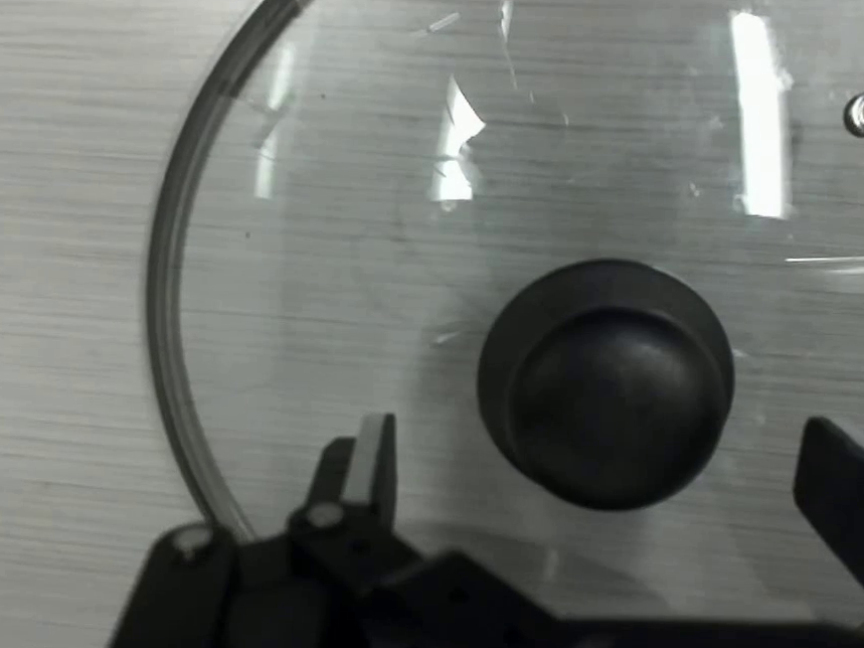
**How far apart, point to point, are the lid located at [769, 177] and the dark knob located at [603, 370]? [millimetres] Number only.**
80

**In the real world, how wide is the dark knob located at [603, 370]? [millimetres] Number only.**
57

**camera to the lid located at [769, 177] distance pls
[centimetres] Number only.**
19.1

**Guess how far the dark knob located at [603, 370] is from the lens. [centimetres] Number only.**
15.5

